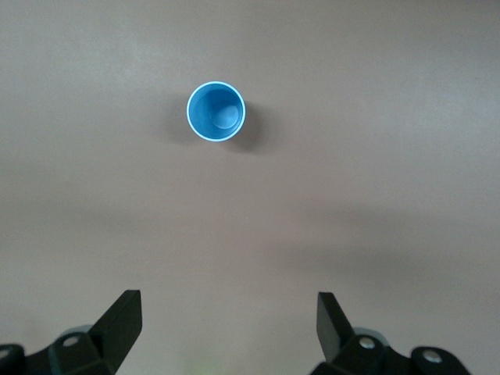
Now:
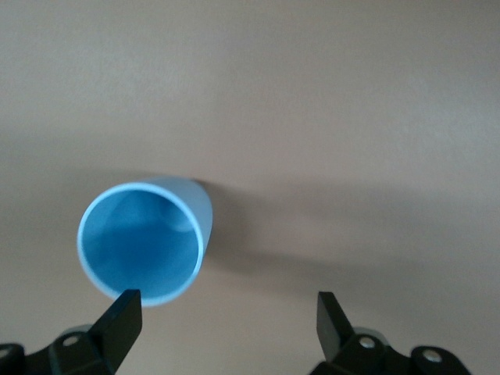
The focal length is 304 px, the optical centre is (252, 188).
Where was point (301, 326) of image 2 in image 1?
[293, 185]
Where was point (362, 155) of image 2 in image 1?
[323, 80]
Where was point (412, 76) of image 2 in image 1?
[348, 33]
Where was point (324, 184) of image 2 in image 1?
[303, 97]
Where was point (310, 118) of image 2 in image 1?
[293, 59]
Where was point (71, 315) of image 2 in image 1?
[157, 185]
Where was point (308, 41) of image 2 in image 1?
[291, 16]
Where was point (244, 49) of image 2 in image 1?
[256, 22]
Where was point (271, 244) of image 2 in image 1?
[274, 134]
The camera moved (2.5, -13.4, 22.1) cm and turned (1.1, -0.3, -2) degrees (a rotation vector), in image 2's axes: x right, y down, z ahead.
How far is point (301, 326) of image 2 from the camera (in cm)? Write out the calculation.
Match in image 1: (293, 185)
Lens distortion: small
With the camera's turn undone = (293, 185) rotated by (-1.1, 0.3, 2) degrees = (295, 192)
Parallax in y = 192 − 326 = -134 px
Pixels from centre = 192 − 188 = 4 px
Depth = (focal length × move down − pixels from centre × move ahead) / parallax = (304 × (-13.4) − 4 × 22.1) / (-134) = (-4073.6 − 88.4) / (-134) = -4162 / (-134) = 31.1 cm
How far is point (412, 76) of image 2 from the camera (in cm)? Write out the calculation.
Match in image 1: (348, 33)
Lens distortion: small
With the camera's turn undone = (348, 33) rotated by (-1.1, 0.3, 2) degrees = (354, 43)
Parallax in x = 354 − 412 = -58 px
Pixels from centre = 354 − 252 = 102 px
Depth = (focal length × move right − pixels from centre × move ahead) / parallax = (304 × 2.5 − 102 × 22.1) / (-58) = (760 − 2254.2) / (-58) = -1494.2 / (-58) = 25.8 cm
